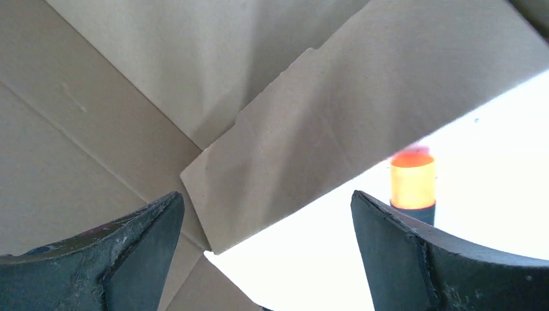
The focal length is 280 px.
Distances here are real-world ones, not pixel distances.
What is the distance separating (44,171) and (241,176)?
100mm

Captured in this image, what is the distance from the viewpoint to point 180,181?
7.64 inches

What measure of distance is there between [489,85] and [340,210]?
139 millimetres

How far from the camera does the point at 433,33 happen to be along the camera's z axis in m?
0.109

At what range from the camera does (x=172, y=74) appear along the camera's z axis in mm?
189

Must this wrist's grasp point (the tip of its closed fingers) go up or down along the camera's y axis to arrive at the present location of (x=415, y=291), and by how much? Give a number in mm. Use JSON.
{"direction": "down", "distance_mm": 20}

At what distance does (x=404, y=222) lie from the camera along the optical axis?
0.099m

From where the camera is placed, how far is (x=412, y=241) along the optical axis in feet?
0.281

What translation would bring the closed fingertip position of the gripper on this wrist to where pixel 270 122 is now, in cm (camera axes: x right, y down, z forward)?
(0.1, -4.0, 0.7)

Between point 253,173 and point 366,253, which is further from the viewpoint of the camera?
point 253,173

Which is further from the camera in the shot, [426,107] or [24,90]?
[24,90]

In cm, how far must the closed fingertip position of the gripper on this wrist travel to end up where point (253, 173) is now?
1.6

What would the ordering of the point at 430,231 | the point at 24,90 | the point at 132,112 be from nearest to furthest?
the point at 430,231, the point at 24,90, the point at 132,112

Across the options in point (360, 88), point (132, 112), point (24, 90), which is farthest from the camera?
point (132, 112)

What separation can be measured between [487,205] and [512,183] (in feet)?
0.067

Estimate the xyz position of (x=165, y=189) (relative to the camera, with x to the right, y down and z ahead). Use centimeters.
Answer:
(-7.1, 2.1, 18.2)

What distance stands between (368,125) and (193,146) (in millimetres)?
139

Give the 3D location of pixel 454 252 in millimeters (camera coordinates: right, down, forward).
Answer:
(46, 24, 71)

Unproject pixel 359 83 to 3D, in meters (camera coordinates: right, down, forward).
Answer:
(0.038, -0.033, 0.125)

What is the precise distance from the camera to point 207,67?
0.182 meters

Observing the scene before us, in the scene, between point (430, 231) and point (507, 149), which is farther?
point (507, 149)

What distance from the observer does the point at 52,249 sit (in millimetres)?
72

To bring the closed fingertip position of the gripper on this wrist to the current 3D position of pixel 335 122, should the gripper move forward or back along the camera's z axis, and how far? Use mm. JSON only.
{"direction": "back", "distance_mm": 19}

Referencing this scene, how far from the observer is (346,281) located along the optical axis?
0.837 feet

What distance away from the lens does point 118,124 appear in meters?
0.179

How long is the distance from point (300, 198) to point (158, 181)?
0.099 m

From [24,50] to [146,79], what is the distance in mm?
65
